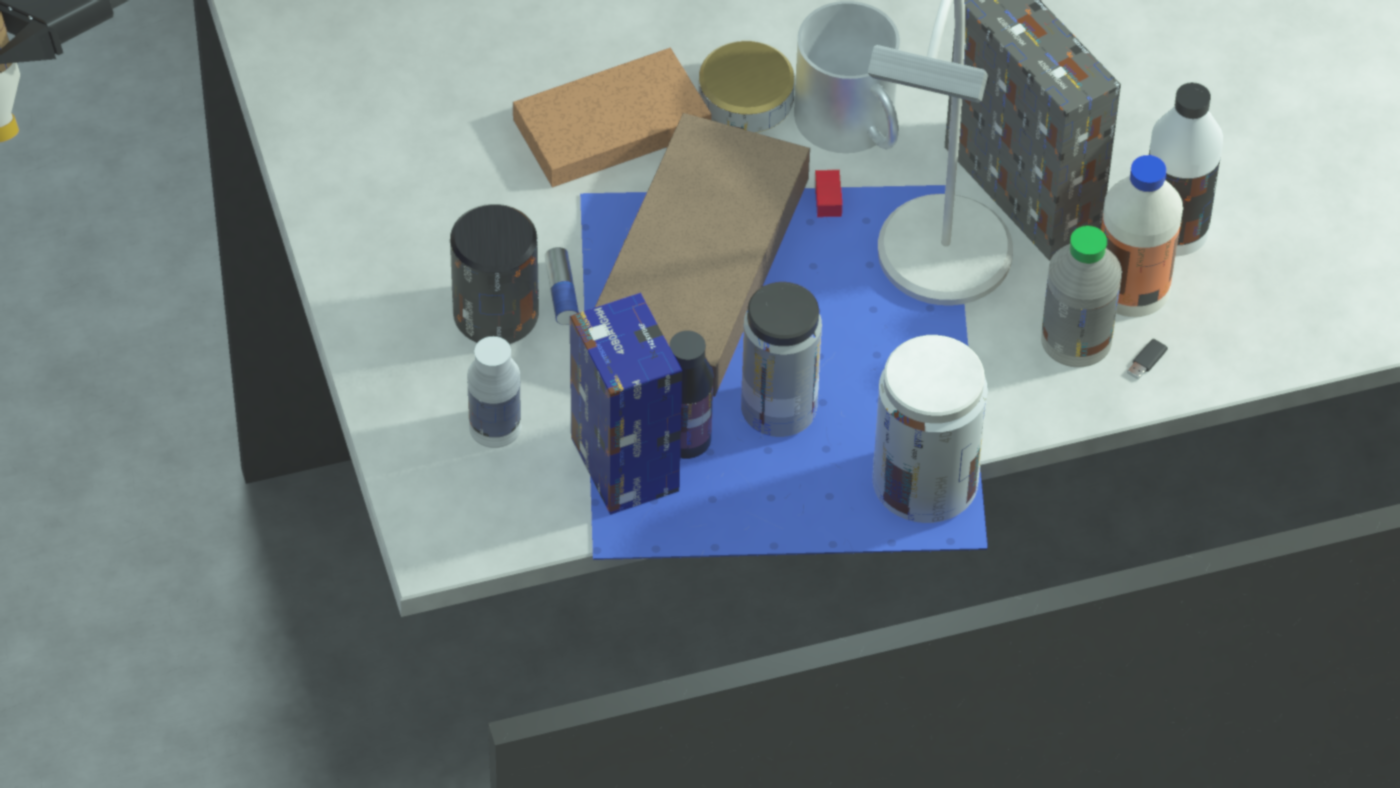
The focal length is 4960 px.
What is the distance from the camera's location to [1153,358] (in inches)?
166.74

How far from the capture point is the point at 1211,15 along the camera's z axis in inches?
176.28

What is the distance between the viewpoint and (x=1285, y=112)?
4.410 meters

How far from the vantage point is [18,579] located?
16.498ft

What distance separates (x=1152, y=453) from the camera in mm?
5143

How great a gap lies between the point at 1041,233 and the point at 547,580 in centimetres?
54.1

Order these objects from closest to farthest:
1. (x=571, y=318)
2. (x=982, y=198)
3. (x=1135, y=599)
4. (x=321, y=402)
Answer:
(x=1135, y=599) → (x=571, y=318) → (x=982, y=198) → (x=321, y=402)

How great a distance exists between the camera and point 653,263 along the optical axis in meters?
4.238

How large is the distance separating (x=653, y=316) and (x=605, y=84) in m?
0.279

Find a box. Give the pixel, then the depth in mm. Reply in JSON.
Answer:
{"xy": [607, 116], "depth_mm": 4362}

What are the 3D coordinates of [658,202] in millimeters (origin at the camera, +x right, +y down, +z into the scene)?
(-36, -165, 4278)

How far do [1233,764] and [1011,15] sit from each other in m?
0.684

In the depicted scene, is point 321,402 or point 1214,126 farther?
point 321,402

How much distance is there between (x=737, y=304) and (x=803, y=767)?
57.2cm

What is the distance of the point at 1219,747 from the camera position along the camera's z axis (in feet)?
12.904

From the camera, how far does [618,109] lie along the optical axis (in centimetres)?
436.7

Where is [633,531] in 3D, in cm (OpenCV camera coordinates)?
(-5.5, 11.4, 412.5)

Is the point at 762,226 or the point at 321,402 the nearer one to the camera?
the point at 762,226
